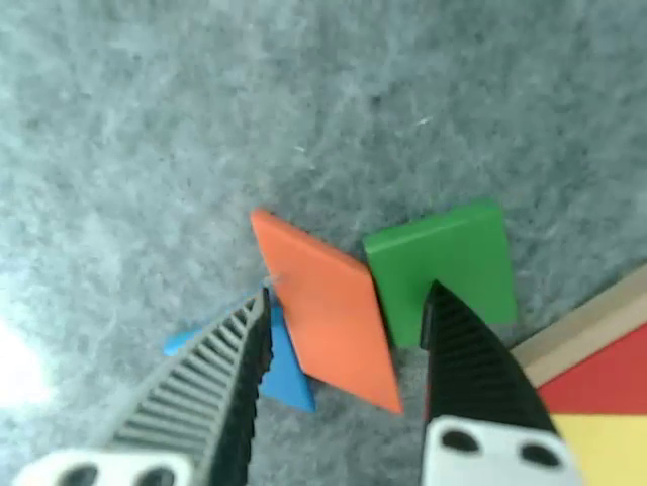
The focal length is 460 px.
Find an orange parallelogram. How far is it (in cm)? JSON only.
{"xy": [324, 305], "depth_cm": 10.6}
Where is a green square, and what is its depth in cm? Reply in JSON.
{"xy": [445, 258], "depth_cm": 10.4}
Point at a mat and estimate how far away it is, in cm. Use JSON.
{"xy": [153, 122], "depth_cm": 9.7}
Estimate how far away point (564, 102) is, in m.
0.10
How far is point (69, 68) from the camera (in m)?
0.09
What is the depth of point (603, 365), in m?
0.12
